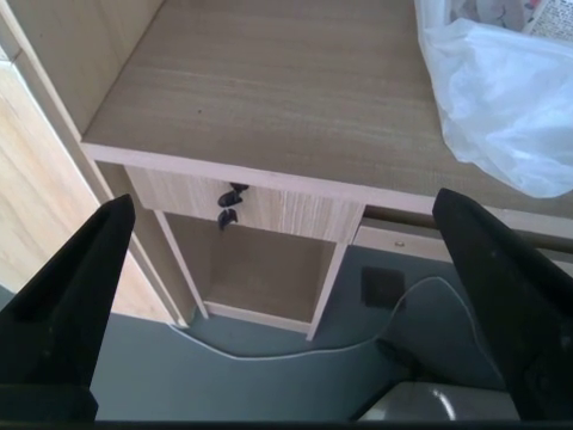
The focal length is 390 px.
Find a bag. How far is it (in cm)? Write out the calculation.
Pixel: (530, 90)
Edges: (503, 181), (524, 35)
Apparent size = √((524 - 503)² + (181 - 35)²) = 148 px
Real size ≈ 12.6 cm
Depth = focal length × real size / apparent size = 390 × 12.6 / 148 = 33.2 cm
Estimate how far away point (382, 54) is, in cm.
49.8
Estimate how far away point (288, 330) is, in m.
1.036
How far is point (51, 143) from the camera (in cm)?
42.0
